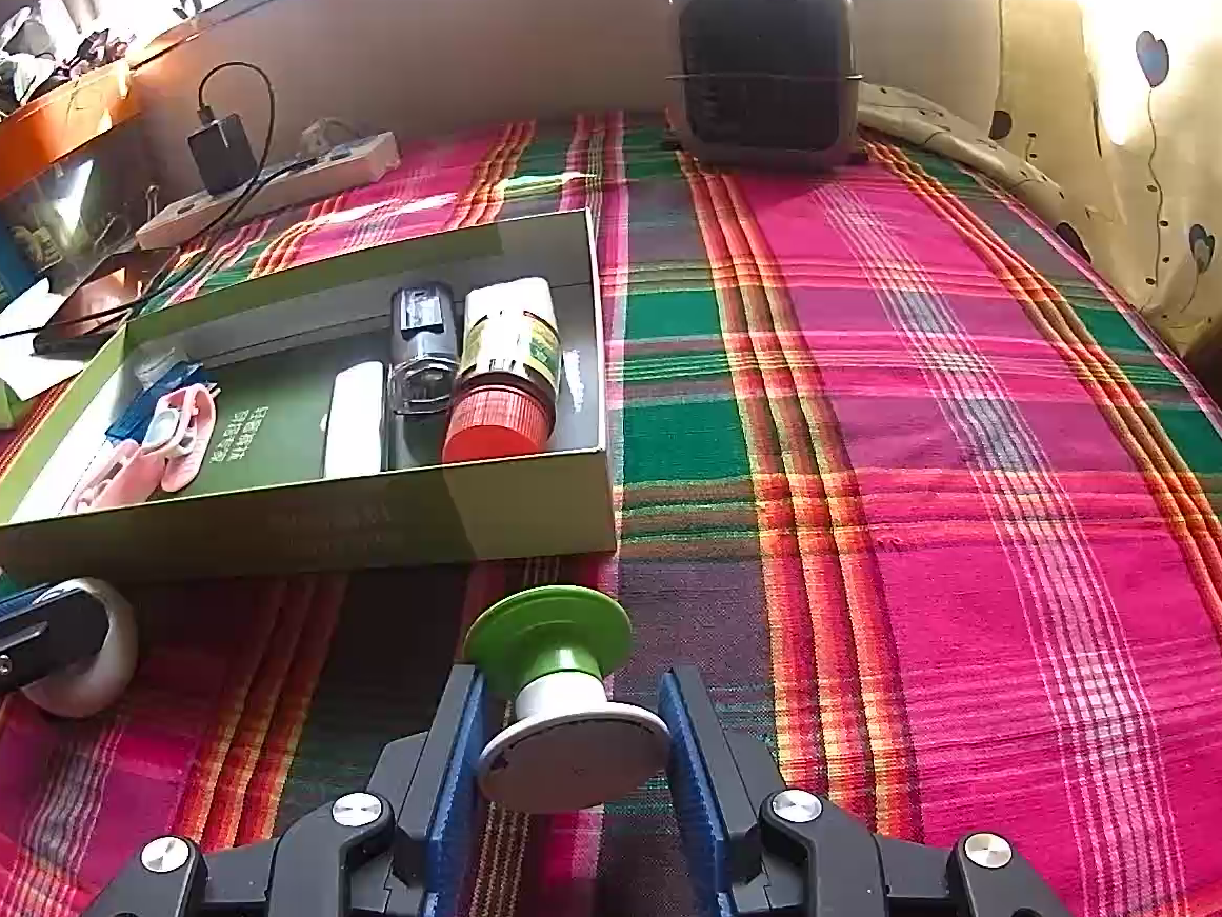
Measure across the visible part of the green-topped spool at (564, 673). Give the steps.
True size ≈ 4.0 cm
Endpoints: (555, 586), (579, 807)
Size in the image = √((579 − 555)² + (807 − 586)²) = 222 px
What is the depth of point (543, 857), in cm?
11.8
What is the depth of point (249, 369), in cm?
26.3
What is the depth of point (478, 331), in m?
0.191
